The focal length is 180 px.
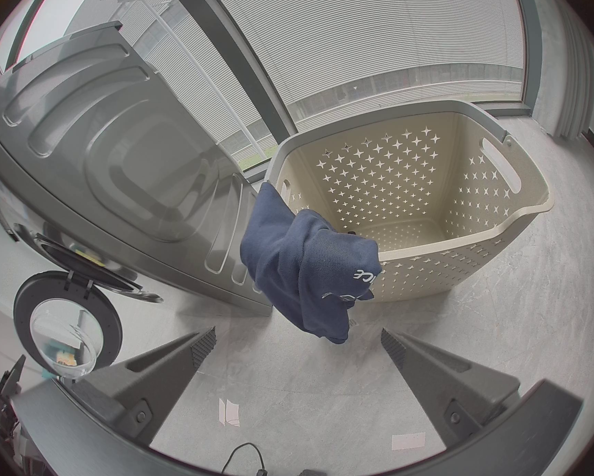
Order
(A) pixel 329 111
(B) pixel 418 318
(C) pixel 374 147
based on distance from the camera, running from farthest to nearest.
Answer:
1. (A) pixel 329 111
2. (B) pixel 418 318
3. (C) pixel 374 147

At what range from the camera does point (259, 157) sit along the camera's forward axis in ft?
2.956

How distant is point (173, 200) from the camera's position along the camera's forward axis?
28.4 cm

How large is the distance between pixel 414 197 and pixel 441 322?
0.315 metres

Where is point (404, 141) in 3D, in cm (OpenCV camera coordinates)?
(20.7, -18.5, 28.7)

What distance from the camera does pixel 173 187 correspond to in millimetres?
288

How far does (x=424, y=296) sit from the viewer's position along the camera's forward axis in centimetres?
37.8

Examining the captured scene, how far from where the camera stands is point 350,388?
344mm

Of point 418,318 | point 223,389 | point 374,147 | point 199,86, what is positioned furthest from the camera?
point 199,86

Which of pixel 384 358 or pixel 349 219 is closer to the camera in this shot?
pixel 384 358

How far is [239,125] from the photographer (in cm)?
71.9

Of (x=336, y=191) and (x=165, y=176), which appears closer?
(x=165, y=176)

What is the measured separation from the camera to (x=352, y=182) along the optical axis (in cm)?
39.2

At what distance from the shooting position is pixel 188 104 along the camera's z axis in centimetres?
60.5

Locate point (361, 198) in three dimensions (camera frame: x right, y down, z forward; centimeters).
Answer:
(16.4, -10.1, 43.4)

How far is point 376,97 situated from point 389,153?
581 mm

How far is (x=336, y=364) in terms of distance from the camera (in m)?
0.387

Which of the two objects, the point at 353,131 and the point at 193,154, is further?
the point at 193,154

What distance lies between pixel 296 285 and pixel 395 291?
0.817 ft

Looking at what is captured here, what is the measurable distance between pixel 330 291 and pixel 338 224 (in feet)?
1.246

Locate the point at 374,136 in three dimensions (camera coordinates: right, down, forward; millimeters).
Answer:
(145, -190, 293)

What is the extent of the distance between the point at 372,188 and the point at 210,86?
74.2 cm

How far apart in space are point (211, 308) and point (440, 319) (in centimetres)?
58.2
